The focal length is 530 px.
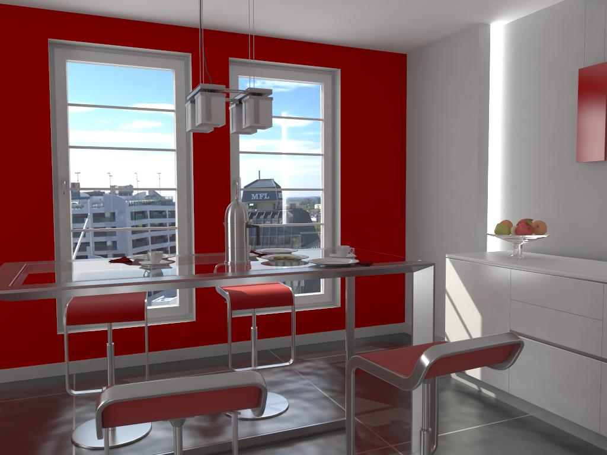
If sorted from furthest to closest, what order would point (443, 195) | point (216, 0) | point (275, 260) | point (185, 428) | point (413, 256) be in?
point (413, 256)
point (443, 195)
point (216, 0)
point (185, 428)
point (275, 260)

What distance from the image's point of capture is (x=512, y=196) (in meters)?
4.00

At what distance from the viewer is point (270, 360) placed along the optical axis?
13.6ft

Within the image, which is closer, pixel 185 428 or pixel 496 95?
pixel 185 428

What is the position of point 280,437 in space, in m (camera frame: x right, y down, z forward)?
(-0.12, 1.11, 2.77)

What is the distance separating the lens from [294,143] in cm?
459

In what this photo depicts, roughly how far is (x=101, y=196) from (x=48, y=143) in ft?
1.73

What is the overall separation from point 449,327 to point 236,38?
2.76 meters

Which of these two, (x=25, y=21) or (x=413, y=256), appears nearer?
(x=25, y=21)

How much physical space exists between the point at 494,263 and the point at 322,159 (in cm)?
196

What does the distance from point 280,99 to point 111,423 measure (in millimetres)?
3643

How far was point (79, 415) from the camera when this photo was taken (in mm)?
3112

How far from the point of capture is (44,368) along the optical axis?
12.3 feet

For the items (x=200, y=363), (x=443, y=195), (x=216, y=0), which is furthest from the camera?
(x=443, y=195)

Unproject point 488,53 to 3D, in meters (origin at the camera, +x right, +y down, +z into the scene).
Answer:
(1.42, -1.34, 4.03)

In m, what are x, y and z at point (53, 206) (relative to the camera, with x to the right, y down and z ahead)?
(-1.78, -0.15, 3.75)

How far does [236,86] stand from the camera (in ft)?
14.2

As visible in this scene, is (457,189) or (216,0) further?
(457,189)

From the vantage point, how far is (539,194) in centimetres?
377

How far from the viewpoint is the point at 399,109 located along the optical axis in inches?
191

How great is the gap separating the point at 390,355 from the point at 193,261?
989mm

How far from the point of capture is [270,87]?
176 inches

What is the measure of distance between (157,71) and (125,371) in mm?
2303
